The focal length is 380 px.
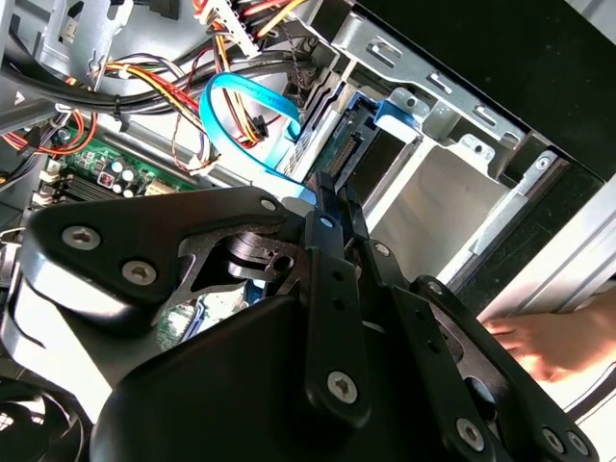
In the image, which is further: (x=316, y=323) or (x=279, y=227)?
(x=279, y=227)

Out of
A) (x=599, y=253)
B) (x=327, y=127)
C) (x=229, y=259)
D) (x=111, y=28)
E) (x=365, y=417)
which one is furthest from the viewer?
(x=599, y=253)

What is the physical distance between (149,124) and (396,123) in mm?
219

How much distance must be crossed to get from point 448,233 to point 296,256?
0.422 ft

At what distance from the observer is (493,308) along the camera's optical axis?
40.0 centimetres

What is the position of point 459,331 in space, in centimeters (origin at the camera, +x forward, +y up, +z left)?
(10.7, -2.9, -4.3)

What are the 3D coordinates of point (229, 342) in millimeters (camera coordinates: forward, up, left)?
(73, -22, 15)

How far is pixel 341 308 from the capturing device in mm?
85

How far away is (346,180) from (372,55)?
0.05 m

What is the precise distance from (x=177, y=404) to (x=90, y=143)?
0.925 ft

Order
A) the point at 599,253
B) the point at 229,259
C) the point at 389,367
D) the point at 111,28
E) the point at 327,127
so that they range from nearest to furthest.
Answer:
the point at 389,367
the point at 229,259
the point at 327,127
the point at 111,28
the point at 599,253

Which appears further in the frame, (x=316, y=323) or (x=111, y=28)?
(x=111, y=28)

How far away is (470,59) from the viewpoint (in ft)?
0.41

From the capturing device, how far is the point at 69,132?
0.913ft

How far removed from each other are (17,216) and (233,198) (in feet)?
0.96

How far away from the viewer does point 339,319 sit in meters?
0.08

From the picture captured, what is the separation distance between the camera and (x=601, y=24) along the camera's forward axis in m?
0.28

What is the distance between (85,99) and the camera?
0.725ft

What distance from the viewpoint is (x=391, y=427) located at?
0.07 m

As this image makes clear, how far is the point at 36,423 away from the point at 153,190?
21.7 cm

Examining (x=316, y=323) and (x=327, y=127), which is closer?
(x=316, y=323)

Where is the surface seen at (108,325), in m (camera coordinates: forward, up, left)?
(0.069, -0.018, 0.036)

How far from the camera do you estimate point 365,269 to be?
116mm
